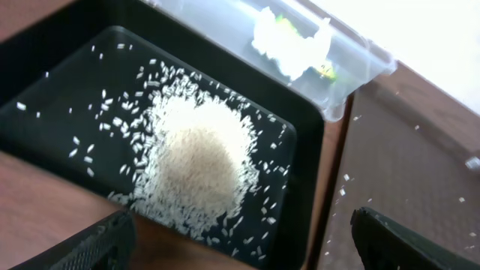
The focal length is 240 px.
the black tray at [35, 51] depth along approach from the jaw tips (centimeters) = 13.6
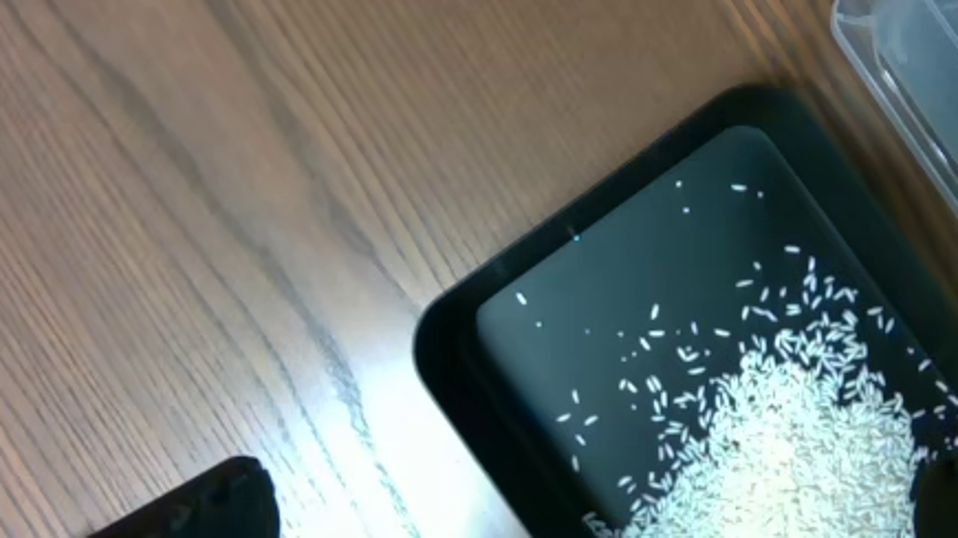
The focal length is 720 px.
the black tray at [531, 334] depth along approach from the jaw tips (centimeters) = 20.2
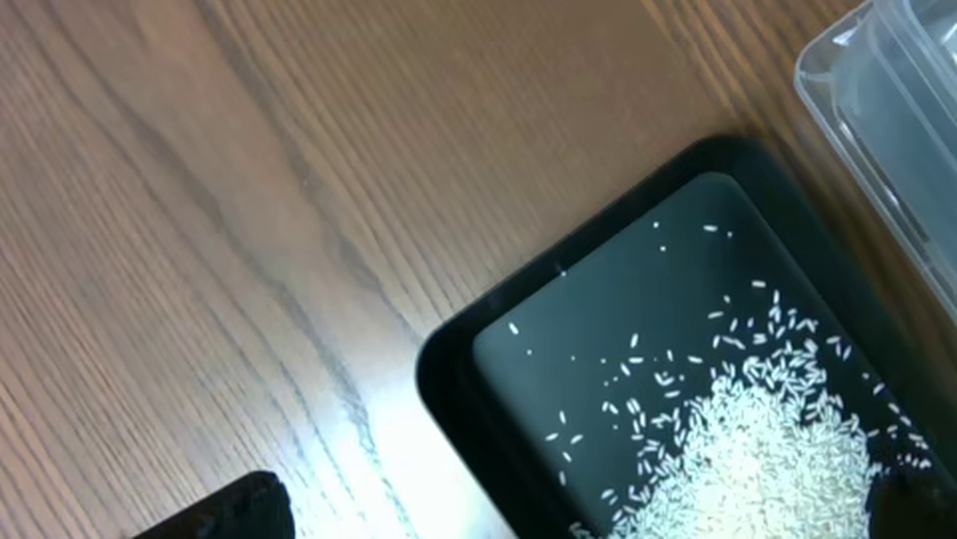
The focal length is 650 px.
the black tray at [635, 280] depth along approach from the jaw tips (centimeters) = 21.7
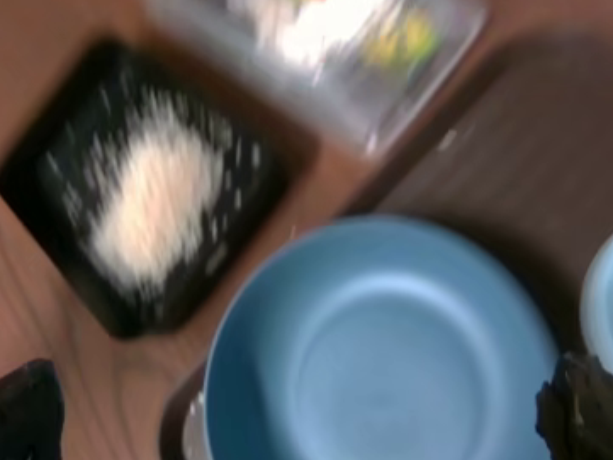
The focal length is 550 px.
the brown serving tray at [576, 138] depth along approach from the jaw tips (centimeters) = 26.4
